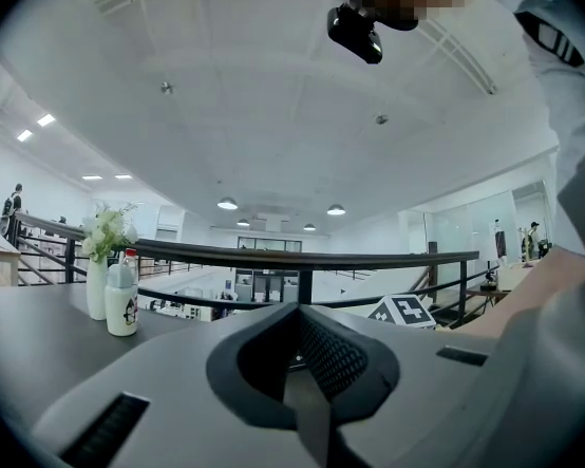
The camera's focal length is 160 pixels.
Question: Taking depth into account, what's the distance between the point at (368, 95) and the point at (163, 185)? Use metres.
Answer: It's about 4.503 m.

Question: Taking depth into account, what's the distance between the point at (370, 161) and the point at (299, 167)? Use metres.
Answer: It's about 1.872 m.

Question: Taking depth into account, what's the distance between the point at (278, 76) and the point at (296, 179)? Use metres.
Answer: It's about 2.905 m.

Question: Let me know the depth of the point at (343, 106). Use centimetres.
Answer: Close to 223.0 cm.

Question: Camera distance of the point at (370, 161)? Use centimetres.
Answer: About 353.8 cm from the camera.

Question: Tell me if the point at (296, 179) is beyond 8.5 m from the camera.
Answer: No.

